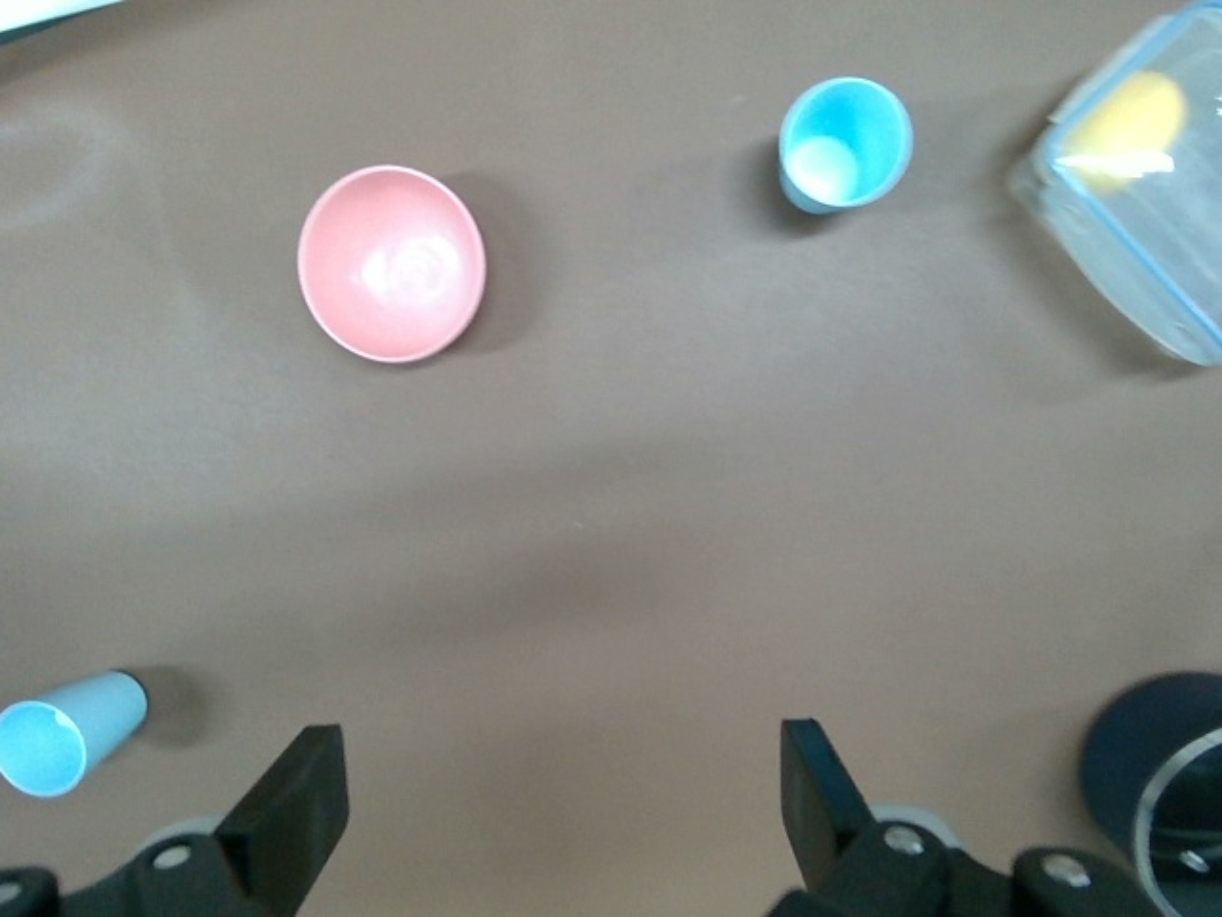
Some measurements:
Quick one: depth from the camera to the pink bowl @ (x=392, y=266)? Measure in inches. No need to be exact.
About 22 inches.

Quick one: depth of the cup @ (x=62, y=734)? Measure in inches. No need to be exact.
About 23 inches.

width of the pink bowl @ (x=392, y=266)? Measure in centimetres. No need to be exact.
It's about 14 centimetres across.

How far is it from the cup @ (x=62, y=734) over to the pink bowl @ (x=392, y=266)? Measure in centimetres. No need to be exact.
Estimated: 47 centimetres.

